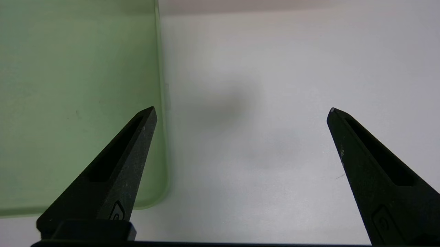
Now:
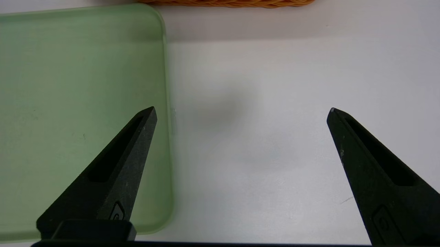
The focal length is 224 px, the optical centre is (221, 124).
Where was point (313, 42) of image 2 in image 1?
[310, 15]
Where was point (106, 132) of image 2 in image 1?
[98, 108]
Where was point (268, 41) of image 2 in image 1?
[264, 14]
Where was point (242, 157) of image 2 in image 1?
[237, 133]
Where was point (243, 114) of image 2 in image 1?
[238, 90]
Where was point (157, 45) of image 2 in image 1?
[150, 18]
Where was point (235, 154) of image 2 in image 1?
[230, 130]
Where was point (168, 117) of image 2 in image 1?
[162, 93]
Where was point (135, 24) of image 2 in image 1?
out of view
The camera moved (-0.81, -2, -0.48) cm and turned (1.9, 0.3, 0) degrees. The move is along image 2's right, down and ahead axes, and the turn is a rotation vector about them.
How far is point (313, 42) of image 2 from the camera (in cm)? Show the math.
Same point in image 1: (310, 15)
Lens distortion: small
With the camera's turn undone = (310, 15) rotated by (-1.9, -0.3, 0) degrees = (307, 24)
Parallax in y = 24 − 42 = -18 px
Pixels from centre = 24 − 124 = -100 px
Depth = (focal length × move down − pixels from centre × move ahead) ÷ parallax = (224 × (-2) − (-100) × (-0.48)) ÷ (-18) = (-448 − 48) ÷ (-18) = -496 ÷ (-18) = 27.6 cm
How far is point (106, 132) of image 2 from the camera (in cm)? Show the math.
Same point in image 1: (98, 108)
Lens distortion: small
With the camera's turn undone = (98, 108) rotated by (-1.9, -0.3, 0) degrees = (97, 115)
Parallax in y = 115 − 132 = -17 px
Pixels from centre = 115 − 124 = -9 px
Depth = (focal length × move down − pixels from centre × move ahead) ÷ parallax = (224 × (-2) − (-9) × (-0.48)) ÷ (-17) = (-448 − 4.32) ÷ (-17) = -452.32 ÷ (-17) = 26.6 cm
